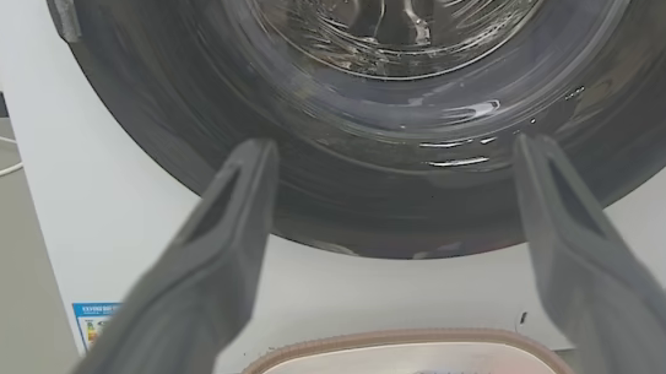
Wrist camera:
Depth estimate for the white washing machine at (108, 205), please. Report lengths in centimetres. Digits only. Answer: 53.3
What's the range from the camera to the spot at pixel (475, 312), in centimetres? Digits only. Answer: 63.2
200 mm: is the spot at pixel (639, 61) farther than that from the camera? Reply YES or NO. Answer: YES
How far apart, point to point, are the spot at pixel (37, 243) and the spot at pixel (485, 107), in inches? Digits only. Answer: 26.6
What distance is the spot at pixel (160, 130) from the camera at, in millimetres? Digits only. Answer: 448
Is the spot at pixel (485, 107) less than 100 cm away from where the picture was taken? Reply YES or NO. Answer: YES
